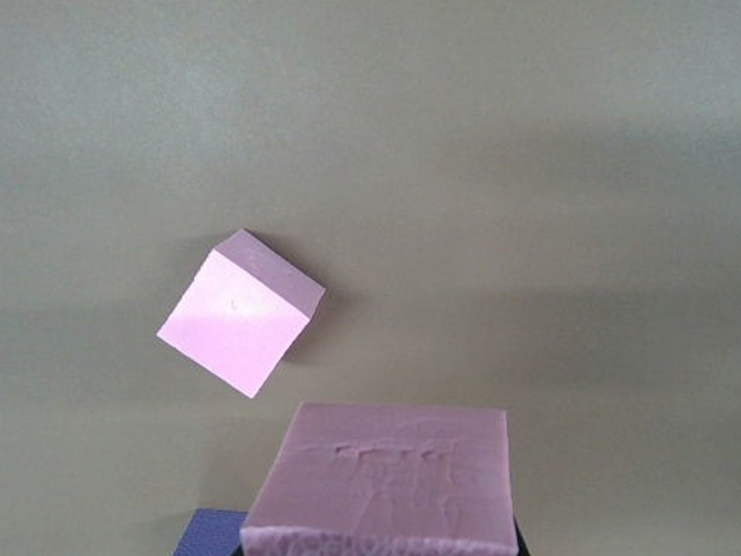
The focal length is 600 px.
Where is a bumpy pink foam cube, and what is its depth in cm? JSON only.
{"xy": [248, 302], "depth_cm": 31.2}
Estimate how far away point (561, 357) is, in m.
0.391
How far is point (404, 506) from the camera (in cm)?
12.4
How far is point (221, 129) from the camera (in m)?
0.339
